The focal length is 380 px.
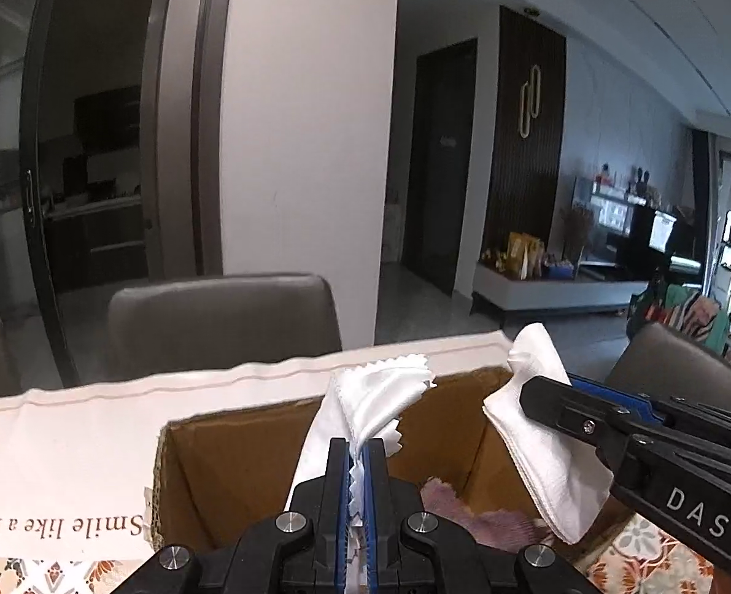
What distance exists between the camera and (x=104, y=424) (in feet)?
1.17

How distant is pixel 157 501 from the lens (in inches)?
4.94

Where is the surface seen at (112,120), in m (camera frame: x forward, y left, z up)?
(2.416, 2.081, 1.593)

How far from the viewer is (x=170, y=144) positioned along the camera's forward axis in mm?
1157

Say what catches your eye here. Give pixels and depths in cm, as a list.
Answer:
- gauze cloth (550, 463): 13.1 cm
- cardboard box (213, 463): 19.2 cm
- zigzag-edged cloth (381, 394): 12.6 cm

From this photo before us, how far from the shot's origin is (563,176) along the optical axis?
2524 mm

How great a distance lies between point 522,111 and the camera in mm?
2169

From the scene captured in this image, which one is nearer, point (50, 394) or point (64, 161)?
point (50, 394)

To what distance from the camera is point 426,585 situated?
56mm

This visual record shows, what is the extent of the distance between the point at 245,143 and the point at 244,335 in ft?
2.73

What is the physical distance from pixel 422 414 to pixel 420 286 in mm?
2924

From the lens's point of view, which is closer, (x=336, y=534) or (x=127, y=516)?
(x=336, y=534)

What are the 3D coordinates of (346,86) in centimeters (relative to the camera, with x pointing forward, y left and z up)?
(115.4, 5.9, 72.7)

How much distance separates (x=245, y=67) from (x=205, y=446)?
121.2cm

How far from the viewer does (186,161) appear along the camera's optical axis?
1.15 m

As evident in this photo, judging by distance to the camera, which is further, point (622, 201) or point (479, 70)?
point (622, 201)

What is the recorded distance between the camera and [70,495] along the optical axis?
251 mm

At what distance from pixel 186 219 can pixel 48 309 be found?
67.0 centimetres
